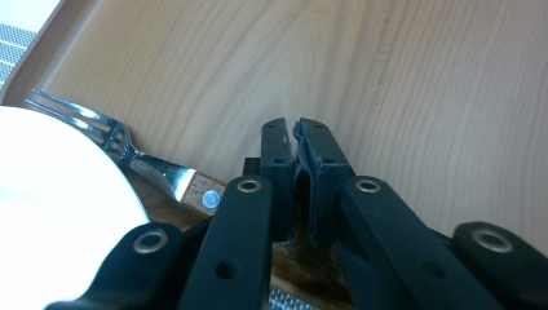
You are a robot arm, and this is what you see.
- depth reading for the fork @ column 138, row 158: 4.4 inches
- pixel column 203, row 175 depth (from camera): 3.8 inches
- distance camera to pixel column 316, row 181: 3.1 inches
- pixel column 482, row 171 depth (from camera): 3.8 inches
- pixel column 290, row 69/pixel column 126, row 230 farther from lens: pixel column 290, row 69
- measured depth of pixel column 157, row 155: 4.9 inches
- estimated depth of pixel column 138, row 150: 4.8 inches
